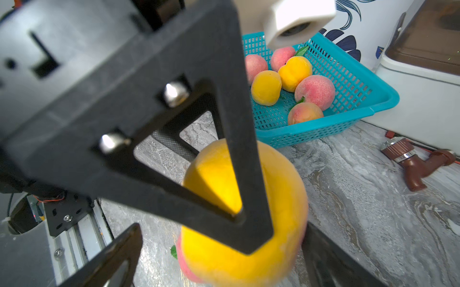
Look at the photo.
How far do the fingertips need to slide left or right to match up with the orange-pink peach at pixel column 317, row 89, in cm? 19.4 cm right
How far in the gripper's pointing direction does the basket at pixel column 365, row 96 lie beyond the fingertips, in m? Approximately 0.245 m
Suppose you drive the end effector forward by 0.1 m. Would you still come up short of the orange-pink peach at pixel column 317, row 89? Yep
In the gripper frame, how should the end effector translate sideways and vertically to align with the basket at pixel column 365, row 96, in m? 0.265 m right, then 0.022 m up
